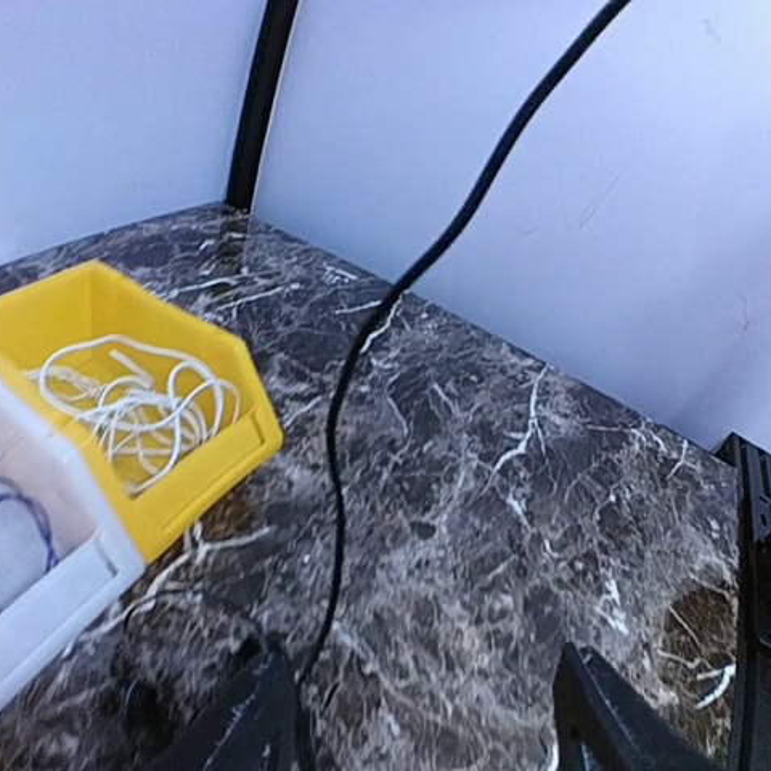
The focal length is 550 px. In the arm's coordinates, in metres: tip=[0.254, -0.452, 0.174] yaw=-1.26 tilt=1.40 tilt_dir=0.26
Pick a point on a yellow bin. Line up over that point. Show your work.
Yellow bin: pixel (89, 301)
Spot straight below the gripper: below the picture
Offset right in the picture: about -0.205 m
Offset up in the picture: about 0.261 m
Picture right, in the arm's axes = (cos(yaw), sin(yaw)) = (cos(-1.26), sin(-1.26)) = (0.306, -0.952)
Picture up, in the arm's axes = (-sin(yaw), cos(yaw)) = (0.952, 0.306)
Move = offset right * picture right + offset up * picture up = -0.205 * (0.306, -0.952) + 0.261 * (0.952, 0.306) = (0.186, 0.275) m
New position = tip + move = (0.254, -0.452) + (0.186, 0.275) = (0.440, -0.177) m
Length of the move = sqrt(0.186^2 + 0.275^2) = 0.332 m
Already lined up (within 0.02 m)? 0.332 >= 0.02, so no
